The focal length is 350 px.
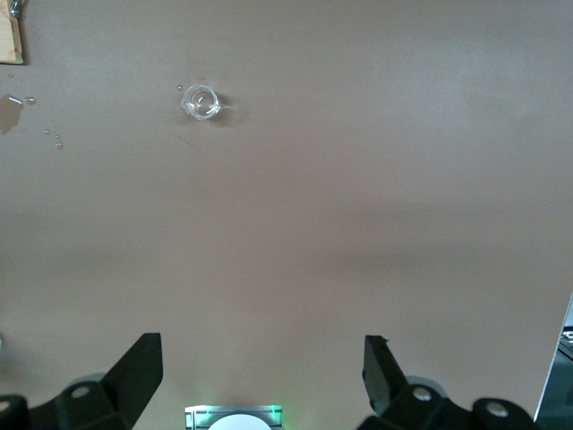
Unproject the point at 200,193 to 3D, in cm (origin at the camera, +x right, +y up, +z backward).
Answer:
(-15.0, 4.0, -58.8)

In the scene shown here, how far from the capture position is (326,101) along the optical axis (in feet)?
1.853

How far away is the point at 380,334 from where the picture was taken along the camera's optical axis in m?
0.690

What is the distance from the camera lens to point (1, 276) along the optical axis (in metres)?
0.598

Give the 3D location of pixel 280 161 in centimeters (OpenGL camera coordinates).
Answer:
(-1.4, 9.2, -58.5)

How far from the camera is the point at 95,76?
20.80 inches

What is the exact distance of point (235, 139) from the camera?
0.569 meters

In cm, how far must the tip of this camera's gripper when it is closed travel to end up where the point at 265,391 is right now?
61.8

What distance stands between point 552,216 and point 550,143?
0.457 ft

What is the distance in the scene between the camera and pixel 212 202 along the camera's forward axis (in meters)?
0.594

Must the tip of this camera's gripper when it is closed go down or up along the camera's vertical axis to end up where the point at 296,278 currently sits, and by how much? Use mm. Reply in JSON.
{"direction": "down", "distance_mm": 54}

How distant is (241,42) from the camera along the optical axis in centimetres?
53.2

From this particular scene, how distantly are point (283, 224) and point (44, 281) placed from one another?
43.5cm

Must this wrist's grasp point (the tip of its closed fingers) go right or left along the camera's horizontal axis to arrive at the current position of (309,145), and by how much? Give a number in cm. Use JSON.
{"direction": "right", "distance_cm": 4.5}

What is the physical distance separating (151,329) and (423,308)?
52.6 centimetres

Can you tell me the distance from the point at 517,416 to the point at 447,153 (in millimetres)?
578

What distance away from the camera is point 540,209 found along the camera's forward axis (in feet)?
2.117

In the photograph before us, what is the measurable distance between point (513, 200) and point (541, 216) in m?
0.070

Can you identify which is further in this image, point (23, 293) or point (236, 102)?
point (23, 293)

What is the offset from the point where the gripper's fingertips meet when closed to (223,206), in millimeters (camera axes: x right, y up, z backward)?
(-102, 77, -433)

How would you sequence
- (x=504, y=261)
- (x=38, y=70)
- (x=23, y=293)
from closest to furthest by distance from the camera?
(x=38, y=70) < (x=23, y=293) < (x=504, y=261)

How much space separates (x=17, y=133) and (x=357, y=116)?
1.784 ft

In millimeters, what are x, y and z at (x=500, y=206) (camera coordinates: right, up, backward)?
(392, 19, -638)

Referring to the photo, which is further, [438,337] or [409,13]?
[438,337]

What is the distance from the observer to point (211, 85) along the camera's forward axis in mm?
545

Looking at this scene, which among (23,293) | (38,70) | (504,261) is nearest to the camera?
(38,70)

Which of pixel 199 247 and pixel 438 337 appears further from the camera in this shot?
pixel 438 337
